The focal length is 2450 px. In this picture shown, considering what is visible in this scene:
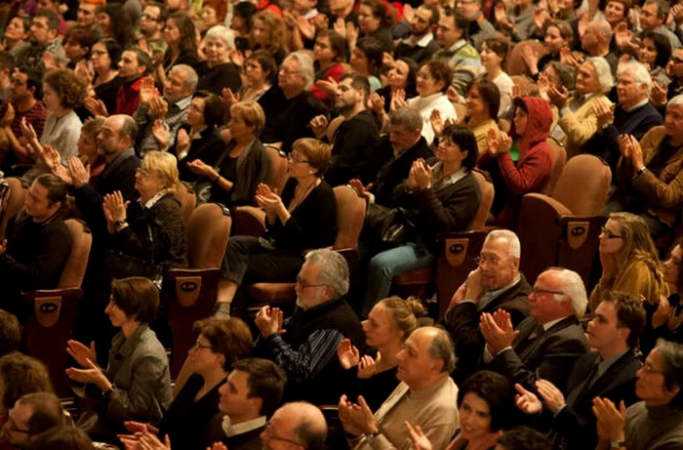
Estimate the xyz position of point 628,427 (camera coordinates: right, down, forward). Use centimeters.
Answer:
(77, 54, 654)

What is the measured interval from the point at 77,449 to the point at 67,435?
0.04 m

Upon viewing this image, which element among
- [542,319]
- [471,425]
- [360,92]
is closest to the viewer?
[471,425]

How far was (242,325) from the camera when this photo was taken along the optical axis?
25.0ft

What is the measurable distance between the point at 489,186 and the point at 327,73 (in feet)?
12.3

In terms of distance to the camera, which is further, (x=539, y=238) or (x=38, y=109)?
(x=38, y=109)

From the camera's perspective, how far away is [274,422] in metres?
6.46

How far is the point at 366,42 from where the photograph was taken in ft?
43.5

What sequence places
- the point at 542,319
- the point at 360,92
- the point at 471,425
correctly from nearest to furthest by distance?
the point at 471,425 < the point at 542,319 < the point at 360,92

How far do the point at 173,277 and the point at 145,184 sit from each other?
396 mm

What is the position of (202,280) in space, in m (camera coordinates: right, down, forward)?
(-0.53, 0.21, 9.36)

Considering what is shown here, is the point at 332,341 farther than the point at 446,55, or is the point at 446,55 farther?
the point at 446,55

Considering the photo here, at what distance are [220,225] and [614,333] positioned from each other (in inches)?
107

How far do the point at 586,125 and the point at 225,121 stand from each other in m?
2.34

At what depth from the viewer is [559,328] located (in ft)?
24.6

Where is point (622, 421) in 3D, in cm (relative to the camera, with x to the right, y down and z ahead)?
(73, 51, 635)

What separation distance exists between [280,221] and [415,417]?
282 centimetres

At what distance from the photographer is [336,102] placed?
464 inches

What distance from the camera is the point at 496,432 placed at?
6.46m

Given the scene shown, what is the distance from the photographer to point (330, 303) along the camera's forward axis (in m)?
8.14

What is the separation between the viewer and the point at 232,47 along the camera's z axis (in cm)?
1394

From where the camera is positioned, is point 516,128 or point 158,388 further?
point 516,128

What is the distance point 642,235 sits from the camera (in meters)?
8.49
